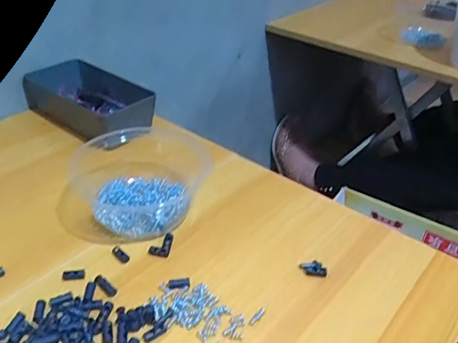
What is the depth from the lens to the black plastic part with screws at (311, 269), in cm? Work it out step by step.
Opposite edges: (298, 267), (327, 269)
Real size across the view ≈ 2.6 cm
Size in the image = √((327 - 298)² + (269 - 267)²) = 29 px
Focal length ≈ 450 px
Distance from the camera = focal length × real size / size in the image = 450 × 2.6 / 29 = 40.3 cm
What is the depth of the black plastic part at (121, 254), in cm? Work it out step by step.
Opposite edges: (113, 248), (127, 262)
Real size across the view ≈ 1.9 cm
Size in the image = √((127 - 113)² + (262 - 248)²) = 20 px
Distance from the camera = focal length × real size / size in the image = 450 × 1.9 / 20 = 42.8 cm
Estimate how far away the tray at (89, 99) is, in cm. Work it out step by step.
Opposite edges: (30, 72), (150, 125)
Real size across the view ≈ 18.2 cm
Size in the image = √((150 - 30)² + (125 - 72)²) = 131 px
Distance from the camera = focal length × real size / size in the image = 450 × 18.2 / 131 = 62.5 cm
